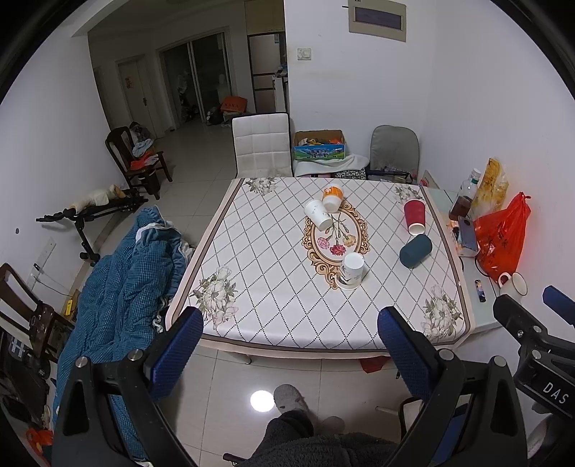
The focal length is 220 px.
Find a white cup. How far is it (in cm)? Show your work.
Location: (318, 214)
Opposite edges: (308, 202), (329, 227)
Size in the image = √((329 - 308)² + (227 - 202)²) = 33 px
Physical size ≈ 10.7 cm
Distance from the camera = focal length × physical size / size in the image = 220 × 10.7 / 33 = 71.3 cm
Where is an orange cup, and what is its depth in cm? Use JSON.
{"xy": [331, 198], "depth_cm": 73.5}
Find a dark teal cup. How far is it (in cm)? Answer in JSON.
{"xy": [415, 250], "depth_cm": 57.2}
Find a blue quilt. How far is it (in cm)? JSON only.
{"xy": [122, 288], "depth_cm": 93.9}
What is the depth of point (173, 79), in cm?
341.4
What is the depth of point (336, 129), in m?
1.42
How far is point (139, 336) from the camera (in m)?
0.81
